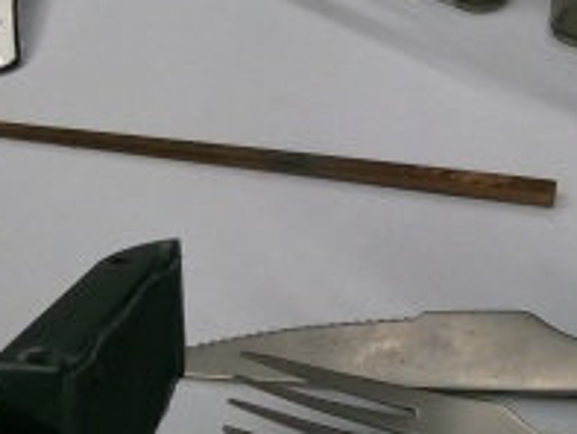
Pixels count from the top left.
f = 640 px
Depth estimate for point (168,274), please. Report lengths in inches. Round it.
3 inches.
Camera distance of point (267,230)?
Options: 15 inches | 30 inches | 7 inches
7 inches
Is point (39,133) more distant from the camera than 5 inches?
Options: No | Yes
Yes
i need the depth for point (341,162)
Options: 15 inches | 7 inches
7 inches
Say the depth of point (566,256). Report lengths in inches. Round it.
6 inches.
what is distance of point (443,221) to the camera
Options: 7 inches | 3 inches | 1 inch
7 inches
